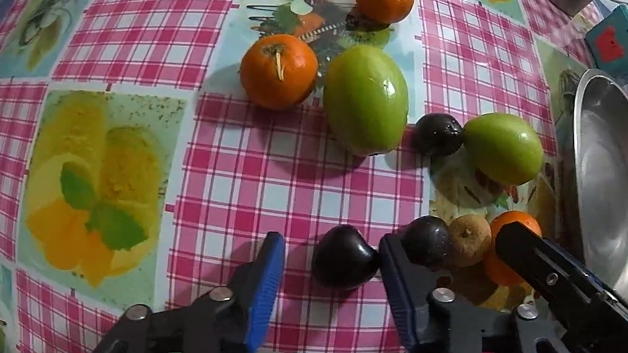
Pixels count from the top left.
(1) Planning a pinch grasp on the green fruit at <366, 102>: how wide is it? In metres, please.
Solution: 0.04 metres.
